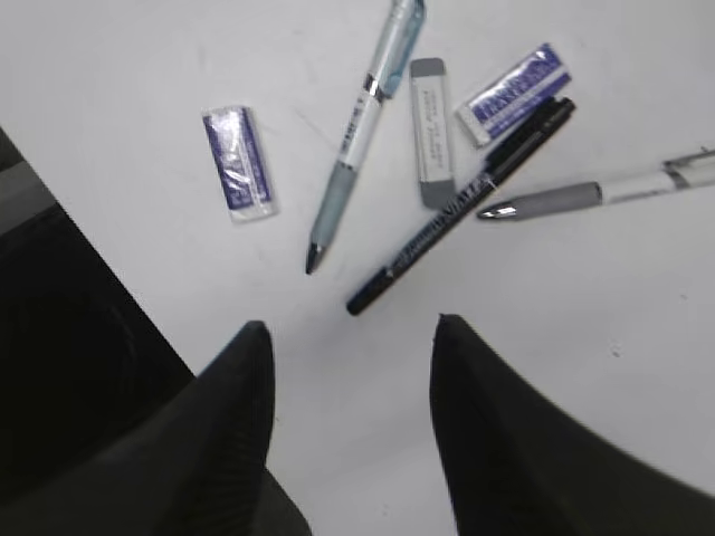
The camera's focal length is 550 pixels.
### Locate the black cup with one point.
Not in frame.

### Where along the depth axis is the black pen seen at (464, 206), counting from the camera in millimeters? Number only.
247

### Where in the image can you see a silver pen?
(603, 193)

